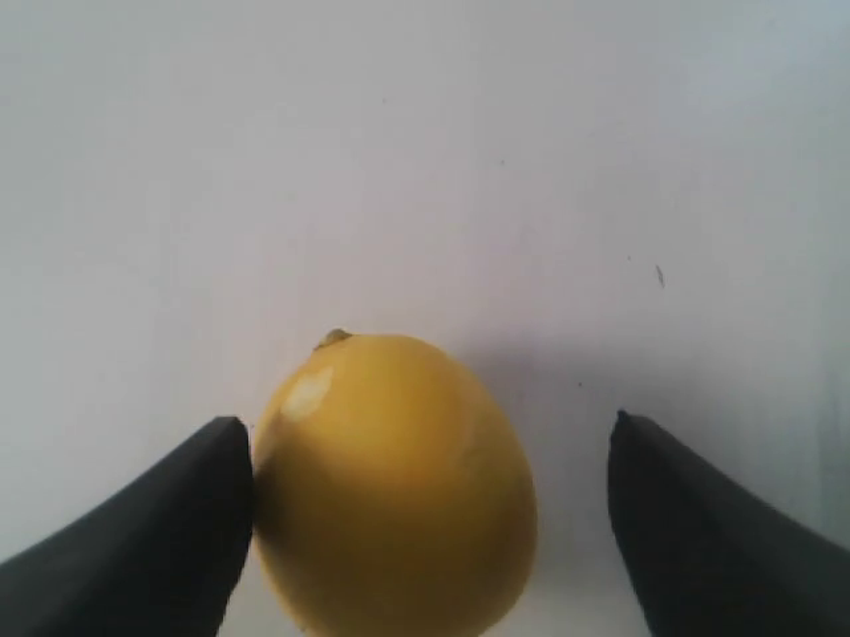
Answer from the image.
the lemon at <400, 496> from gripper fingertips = 1.2cm
